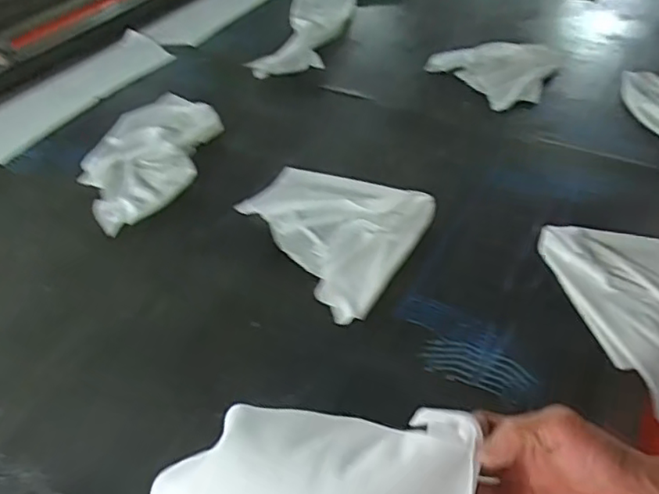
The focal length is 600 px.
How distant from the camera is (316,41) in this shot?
3.840ft

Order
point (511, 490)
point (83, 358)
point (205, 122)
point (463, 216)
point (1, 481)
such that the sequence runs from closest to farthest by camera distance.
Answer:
point (511, 490) < point (1, 481) < point (83, 358) < point (463, 216) < point (205, 122)

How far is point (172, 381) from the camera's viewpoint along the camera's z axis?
2.050 ft

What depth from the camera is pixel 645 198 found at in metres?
0.853

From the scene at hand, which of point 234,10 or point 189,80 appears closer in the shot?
point 189,80

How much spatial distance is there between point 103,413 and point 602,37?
3.699 ft

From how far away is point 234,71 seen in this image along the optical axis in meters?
1.096

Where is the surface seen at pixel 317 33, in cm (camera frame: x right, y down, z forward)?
(-2.3, -41.9, 118.5)

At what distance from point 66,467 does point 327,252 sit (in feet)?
1.188

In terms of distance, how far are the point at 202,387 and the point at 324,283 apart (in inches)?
7.30

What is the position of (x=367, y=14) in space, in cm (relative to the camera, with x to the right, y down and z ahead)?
(7.6, -47.3, 122.8)

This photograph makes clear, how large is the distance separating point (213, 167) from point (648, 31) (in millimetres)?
934

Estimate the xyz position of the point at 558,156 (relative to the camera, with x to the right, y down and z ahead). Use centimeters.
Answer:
(33.8, -13.3, 89.2)

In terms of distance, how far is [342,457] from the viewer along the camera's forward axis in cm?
41.5

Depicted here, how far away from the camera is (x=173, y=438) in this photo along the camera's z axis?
22.99 inches

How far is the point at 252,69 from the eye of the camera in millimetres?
1108

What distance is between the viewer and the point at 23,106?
3.647ft

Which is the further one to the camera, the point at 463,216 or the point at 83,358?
the point at 463,216

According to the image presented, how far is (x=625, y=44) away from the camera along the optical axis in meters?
1.180

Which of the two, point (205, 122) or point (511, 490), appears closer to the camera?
point (511, 490)

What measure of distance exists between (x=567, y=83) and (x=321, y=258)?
0.596 m

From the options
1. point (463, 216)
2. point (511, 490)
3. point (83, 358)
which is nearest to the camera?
point (511, 490)

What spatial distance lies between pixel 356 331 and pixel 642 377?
29.4 cm
